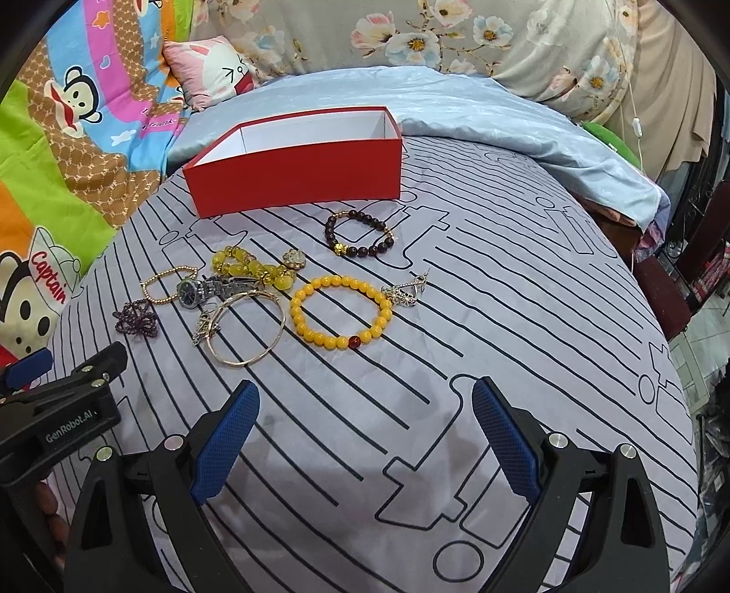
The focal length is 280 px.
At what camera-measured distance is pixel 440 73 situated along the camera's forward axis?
0.831 meters

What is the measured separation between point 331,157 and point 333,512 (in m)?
0.266

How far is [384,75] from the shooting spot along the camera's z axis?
0.789 metres

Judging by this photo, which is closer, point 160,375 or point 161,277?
point 160,375

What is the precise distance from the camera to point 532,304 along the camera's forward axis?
184 mm

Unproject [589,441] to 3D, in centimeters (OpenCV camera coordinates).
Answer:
(13.6, 8.2, 11.8)

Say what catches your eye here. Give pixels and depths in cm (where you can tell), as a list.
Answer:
- dark bead bracelet (360, 232)
- gold bangle (249, 333)
- floral cushion (479, 36)
- open red box (297, 170): 24.1 cm
- silver charm (406, 292): 19.7 cm
- silver watch (205, 288): 19.5 cm

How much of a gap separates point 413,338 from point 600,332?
15.4 centimetres

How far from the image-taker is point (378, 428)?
139mm

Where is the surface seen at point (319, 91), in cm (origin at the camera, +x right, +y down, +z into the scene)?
(-13.1, -59.4, 60.8)

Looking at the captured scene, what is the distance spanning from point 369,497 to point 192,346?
0.152 metres

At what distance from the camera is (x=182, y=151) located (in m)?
0.395

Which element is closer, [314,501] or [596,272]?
[314,501]

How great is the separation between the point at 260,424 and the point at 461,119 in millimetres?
542

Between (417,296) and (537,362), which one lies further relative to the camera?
(417,296)

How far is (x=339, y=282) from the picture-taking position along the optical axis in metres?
0.201

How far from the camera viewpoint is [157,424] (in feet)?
0.436

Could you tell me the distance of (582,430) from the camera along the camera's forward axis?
12.3 cm
